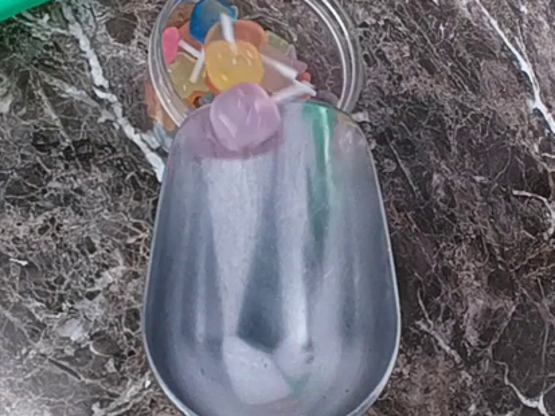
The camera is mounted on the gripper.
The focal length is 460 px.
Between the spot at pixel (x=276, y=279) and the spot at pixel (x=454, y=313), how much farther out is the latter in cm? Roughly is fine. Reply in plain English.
The spot at pixel (x=454, y=313) sits deeper in the scene than the spot at pixel (x=276, y=279), by 16cm.
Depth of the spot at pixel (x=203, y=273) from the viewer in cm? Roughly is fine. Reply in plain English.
The image puts the spot at pixel (x=203, y=273) at a depth of 10cm.
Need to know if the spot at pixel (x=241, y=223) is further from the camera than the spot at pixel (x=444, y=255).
No
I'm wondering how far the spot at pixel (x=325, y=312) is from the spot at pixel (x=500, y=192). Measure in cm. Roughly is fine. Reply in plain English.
Measured point to point, the spot at pixel (x=500, y=192) and the spot at pixel (x=325, y=312) are 23cm apart.
